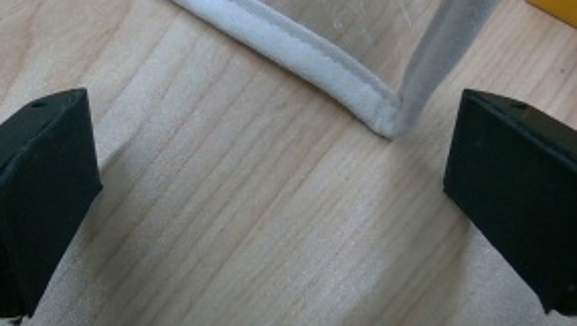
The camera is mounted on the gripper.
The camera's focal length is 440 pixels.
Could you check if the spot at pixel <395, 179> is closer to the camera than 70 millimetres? No
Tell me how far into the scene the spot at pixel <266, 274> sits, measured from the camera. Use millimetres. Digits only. 95
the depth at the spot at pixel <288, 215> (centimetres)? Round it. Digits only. 10
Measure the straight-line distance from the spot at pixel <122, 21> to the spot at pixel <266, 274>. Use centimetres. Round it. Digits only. 7
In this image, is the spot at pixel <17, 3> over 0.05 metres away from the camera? Yes
